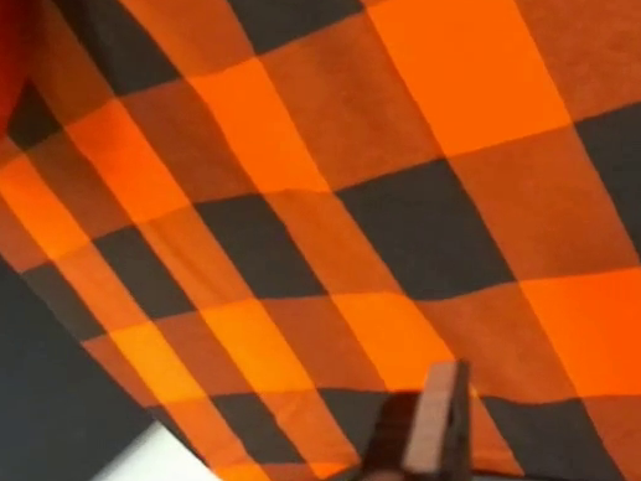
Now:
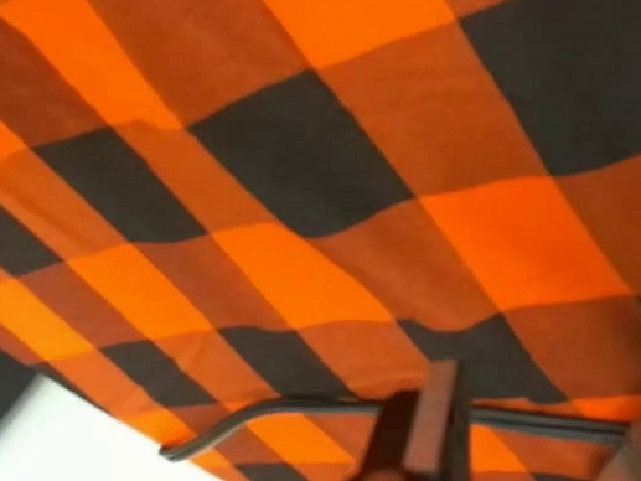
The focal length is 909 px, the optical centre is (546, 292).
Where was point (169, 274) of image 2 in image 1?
[285, 331]
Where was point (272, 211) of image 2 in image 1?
[391, 277]
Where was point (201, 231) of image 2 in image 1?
[322, 292]
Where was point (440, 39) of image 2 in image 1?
[557, 139]
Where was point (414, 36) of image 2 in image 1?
[535, 135]
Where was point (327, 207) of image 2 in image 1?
[439, 280]
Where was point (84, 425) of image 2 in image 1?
out of view
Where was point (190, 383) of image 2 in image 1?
[284, 440]
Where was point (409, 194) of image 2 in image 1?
[511, 276]
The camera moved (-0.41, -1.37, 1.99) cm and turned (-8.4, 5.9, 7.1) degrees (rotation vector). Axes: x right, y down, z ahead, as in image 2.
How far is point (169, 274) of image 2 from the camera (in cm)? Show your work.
Match in image 1: (285, 331)
Lens distortion: small
With the camera's turn undone = (285, 331) rotated by (8.4, -5.9, -7.1) degrees = (178, 236)
Shift in y = 236 − 274 = -38 px
Pixels from centre = 236 − 292 = -56 px
Depth = (focal length × move down − pixels from centre × move ahead) ÷ shift = (909 × (-1.37) − (-56) × 1.99) ÷ (-38) = (-1245.33 − (-111.44)) ÷ (-38) = -1133.89 ÷ (-38) = 29.8 cm
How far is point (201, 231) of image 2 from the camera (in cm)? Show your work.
Match in image 1: (322, 292)
Lens distortion: small
With the camera's turn undone = (322, 292) rotated by (8.4, -5.9, -7.1) degrees = (211, 191)
Shift in y = 191 − 231 = -40 px
Pixels from centre = 191 − 292 = -101 px
Depth = (focal length × move down − pixels from centre × move ahead) ÷ shift = (909 × (-1.37) − (-101) × 1.99) ÷ (-40) = (-1245.33 − (-200.99)) ÷ (-40) = -1044.34 ÷ (-40) = 26.1 cm
